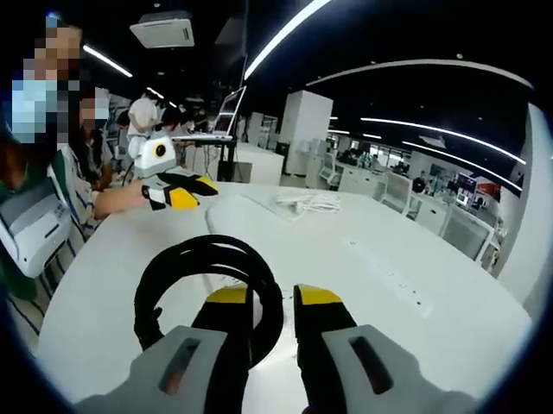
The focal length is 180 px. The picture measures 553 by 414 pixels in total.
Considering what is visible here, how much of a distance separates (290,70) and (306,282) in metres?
4.595

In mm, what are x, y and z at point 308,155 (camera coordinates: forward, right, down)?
(4424, 819, -1274)

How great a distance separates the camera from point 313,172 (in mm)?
4039

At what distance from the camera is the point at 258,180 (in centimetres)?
231.3

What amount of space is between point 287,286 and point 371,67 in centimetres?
347.2

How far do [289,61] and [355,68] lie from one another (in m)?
1.427

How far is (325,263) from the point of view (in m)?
0.336

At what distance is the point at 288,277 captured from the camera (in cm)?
28.5

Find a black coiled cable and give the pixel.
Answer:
[203,276]

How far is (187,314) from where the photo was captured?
0.178 m

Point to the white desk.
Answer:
[449,336]

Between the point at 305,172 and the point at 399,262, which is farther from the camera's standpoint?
the point at 305,172

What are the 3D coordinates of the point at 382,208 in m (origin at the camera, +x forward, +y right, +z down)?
(0.823, 0.548, 0.011)

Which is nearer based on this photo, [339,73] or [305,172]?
[339,73]

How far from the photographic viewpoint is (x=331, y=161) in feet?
11.328

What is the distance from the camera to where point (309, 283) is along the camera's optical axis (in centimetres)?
27.7

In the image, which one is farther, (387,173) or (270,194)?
(387,173)

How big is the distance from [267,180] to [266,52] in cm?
249.8

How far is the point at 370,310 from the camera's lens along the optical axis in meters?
0.225
